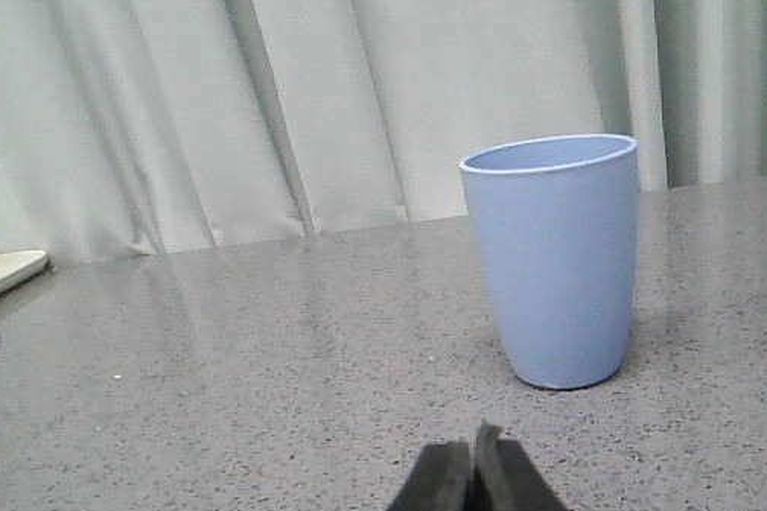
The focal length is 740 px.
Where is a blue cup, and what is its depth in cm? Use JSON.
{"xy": [551, 203], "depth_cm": 29.7}
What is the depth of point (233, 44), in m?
0.626
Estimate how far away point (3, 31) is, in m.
0.624
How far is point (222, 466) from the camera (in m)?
0.322
